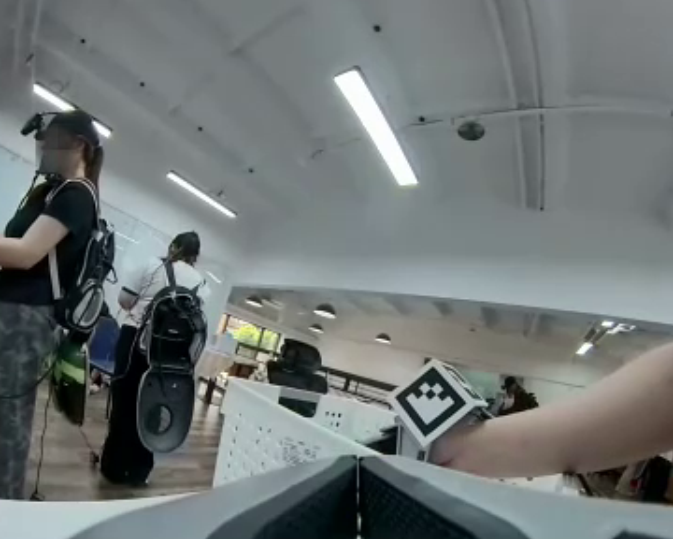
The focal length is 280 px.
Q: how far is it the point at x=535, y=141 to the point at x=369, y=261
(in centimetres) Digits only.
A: 258
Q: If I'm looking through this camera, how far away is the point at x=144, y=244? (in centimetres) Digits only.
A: 448
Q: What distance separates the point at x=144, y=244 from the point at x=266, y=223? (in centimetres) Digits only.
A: 244
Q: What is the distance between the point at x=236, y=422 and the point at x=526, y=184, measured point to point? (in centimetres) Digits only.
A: 350
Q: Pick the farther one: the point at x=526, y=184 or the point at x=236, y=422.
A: point at x=526, y=184
